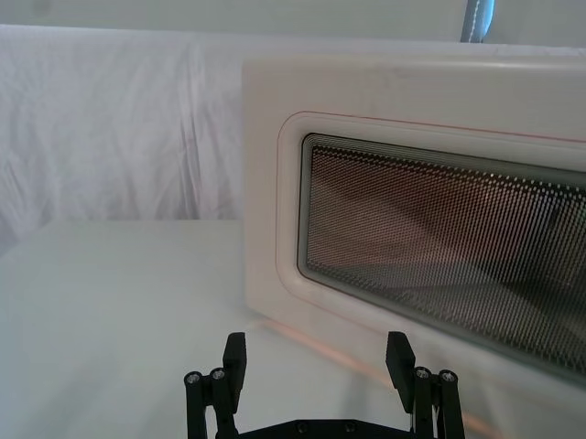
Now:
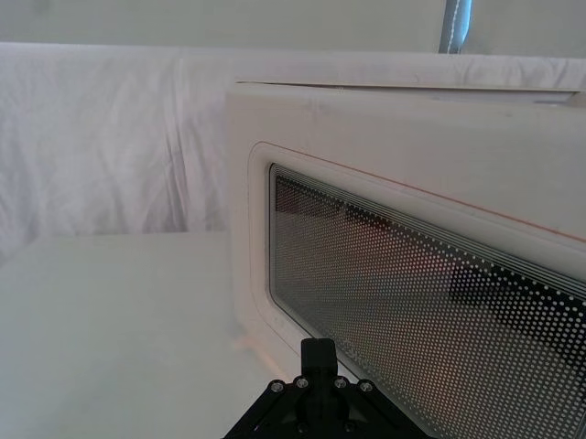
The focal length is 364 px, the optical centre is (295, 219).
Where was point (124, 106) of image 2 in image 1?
[139, 91]
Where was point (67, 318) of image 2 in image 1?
[76, 299]
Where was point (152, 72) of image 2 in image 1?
[168, 57]
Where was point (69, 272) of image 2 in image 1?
[80, 254]
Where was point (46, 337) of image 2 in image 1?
[55, 317]
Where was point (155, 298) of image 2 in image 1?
[165, 282]
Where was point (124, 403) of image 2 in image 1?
[130, 384]
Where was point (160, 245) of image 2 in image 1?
[172, 231]
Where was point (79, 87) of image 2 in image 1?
[95, 71]
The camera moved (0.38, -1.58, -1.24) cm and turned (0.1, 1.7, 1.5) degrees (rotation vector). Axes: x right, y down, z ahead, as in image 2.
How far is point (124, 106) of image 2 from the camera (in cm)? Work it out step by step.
Match in image 1: (139, 91)
Lens distortion: small
With the camera's turn undone = (139, 91) rotated by (-0.1, -1.7, -1.5) degrees = (123, 94)
Disparity in y = 94 - 106 = -12 px
Pixels from centre = 94 - 219 = -125 px
Depth = (focal length * move down - pixels from centre * move ahead) / disparity = (364 * (-1.58) - (-125) * (-1.24)) / (-12) = (-575.12 - 155) / (-12) = -730.12 / (-12) = 60.8 cm
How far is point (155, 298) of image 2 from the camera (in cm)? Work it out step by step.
Match in image 1: (165, 282)
Lens distortion: small
With the camera's turn undone = (165, 282) rotated by (-0.1, -1.7, -1.5) degrees = (154, 287)
Disparity in y = 287 - 298 = -11 px
Pixels from centre = 287 - 219 = 68 px
Depth = (focal length * move down - pixels from centre * move ahead) / disparity = (364 * (-1.58) - 68 * (-1.24)) / (-11) = (-575.12 - (-84.32)) / (-11) = -490.8 / (-11) = 44.6 cm
